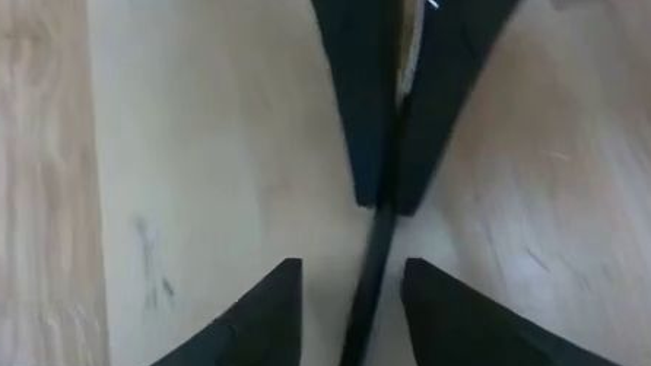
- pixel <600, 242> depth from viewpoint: 4.2 inches
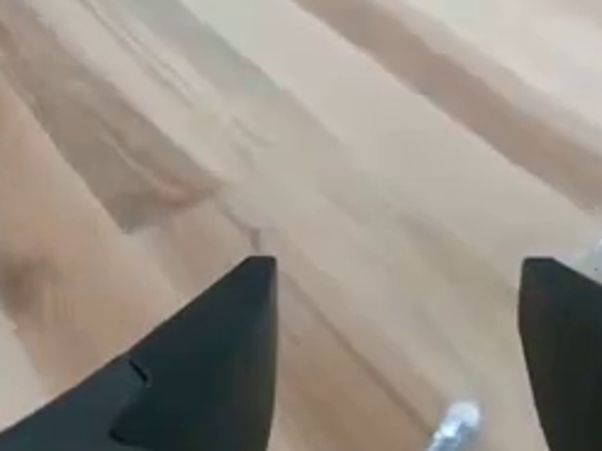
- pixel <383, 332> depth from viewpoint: 9.4 inches
